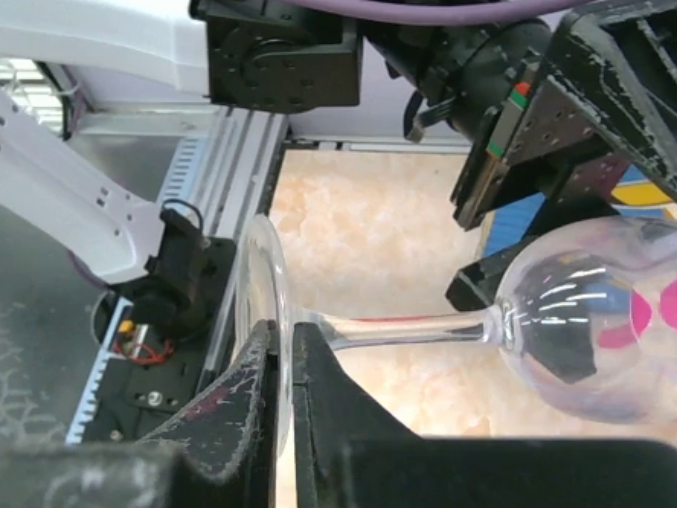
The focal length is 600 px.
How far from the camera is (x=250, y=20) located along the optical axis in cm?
25.9

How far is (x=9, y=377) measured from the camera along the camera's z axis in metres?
0.608

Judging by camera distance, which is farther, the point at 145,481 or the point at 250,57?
the point at 250,57

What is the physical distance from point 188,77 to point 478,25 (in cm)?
13.7

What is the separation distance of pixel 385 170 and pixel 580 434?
0.343 metres

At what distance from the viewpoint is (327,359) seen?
11.4 cm

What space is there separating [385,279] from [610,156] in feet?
1.223

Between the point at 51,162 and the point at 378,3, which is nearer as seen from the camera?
the point at 378,3

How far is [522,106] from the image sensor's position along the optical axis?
0.662ft

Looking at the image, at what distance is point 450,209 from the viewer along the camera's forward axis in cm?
65.6

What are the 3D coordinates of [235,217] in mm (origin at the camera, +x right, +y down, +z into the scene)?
(-119, -42, 684)

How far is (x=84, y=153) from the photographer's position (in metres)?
0.770

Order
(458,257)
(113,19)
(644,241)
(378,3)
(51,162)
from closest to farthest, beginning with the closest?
1. (644,241)
2. (378,3)
3. (113,19)
4. (51,162)
5. (458,257)

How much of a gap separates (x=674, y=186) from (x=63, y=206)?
1.260 feet

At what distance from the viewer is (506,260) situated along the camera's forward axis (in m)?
0.264

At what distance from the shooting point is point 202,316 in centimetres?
57.8

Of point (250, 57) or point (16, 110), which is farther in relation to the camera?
point (16, 110)

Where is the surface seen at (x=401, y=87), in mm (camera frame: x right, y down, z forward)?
(73, -194, 702)

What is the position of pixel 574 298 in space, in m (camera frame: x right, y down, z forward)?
(0.070, 0.013, 0.181)

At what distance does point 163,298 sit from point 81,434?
17.8 cm

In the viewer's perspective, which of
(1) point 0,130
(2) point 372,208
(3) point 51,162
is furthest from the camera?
(2) point 372,208

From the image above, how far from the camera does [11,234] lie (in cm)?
71.2
